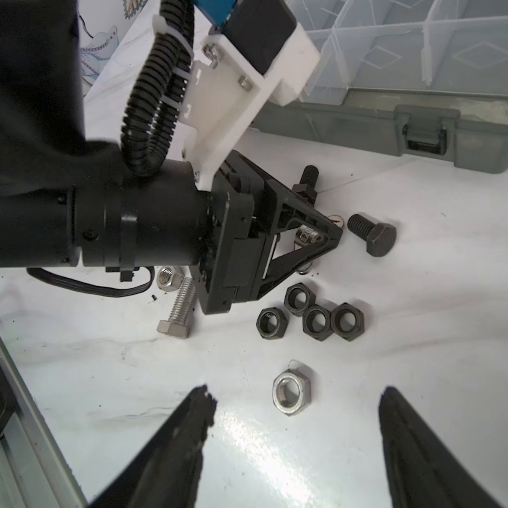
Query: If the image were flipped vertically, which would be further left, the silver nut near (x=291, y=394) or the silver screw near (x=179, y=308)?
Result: the silver screw
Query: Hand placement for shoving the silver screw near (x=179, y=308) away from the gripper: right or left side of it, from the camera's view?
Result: right
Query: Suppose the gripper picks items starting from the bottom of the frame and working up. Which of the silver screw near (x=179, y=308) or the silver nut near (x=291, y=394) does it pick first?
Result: the silver nut
